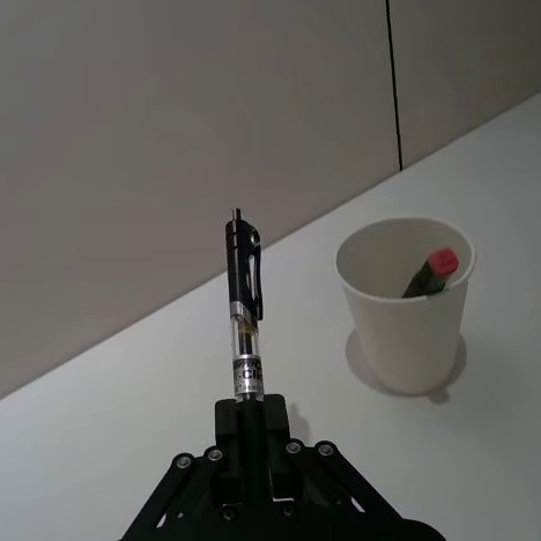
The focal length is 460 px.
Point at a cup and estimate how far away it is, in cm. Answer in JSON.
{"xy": [401, 334], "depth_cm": 29.9}
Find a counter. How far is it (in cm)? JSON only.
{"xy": [517, 450], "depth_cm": 29.1}
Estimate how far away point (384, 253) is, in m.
0.344
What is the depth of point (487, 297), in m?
0.387
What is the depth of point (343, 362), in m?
0.372
